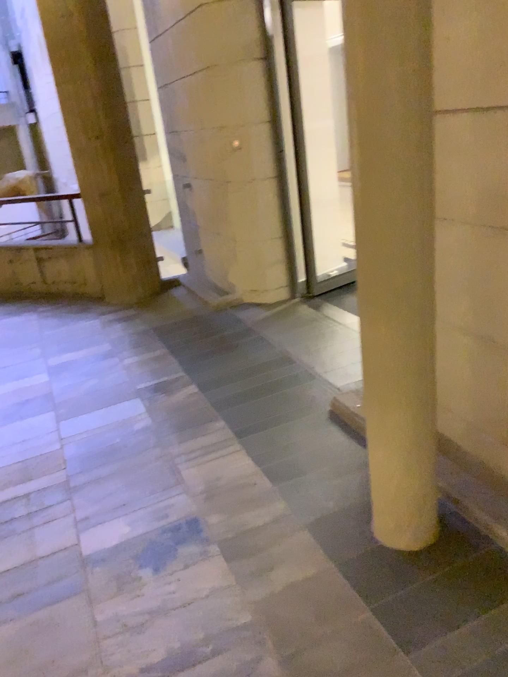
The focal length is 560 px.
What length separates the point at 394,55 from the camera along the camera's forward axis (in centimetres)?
134

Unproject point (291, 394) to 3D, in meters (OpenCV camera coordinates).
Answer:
(0.20, 0.33, 2.96)

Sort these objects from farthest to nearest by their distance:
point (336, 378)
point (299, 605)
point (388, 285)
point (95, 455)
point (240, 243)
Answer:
point (240, 243)
point (336, 378)
point (95, 455)
point (299, 605)
point (388, 285)

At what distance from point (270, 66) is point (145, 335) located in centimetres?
207

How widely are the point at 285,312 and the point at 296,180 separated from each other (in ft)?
3.20

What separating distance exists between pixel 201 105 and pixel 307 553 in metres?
3.55

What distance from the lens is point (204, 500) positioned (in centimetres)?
223

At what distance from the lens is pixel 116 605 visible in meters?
1.79

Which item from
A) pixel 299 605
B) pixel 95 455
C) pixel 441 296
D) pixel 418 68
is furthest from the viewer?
pixel 95 455

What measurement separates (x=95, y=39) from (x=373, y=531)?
160 inches

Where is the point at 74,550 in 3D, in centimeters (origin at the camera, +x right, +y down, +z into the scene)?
(-65, 80, 206)

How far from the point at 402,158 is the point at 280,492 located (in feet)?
4.51

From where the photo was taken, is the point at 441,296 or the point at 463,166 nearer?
the point at 463,166

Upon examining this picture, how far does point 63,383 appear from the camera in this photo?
346cm

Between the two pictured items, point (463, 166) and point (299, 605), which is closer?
point (299, 605)

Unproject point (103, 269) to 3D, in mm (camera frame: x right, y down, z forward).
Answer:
(-1288, -528, 4848)

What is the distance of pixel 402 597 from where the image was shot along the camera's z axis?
1.67 m

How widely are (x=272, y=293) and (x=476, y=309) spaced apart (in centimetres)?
240

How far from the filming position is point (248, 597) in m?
1.75

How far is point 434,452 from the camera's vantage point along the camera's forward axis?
2271 millimetres

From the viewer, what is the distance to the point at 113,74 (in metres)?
4.39

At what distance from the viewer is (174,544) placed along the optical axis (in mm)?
2018

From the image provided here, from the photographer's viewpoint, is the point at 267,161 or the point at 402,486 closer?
the point at 402,486
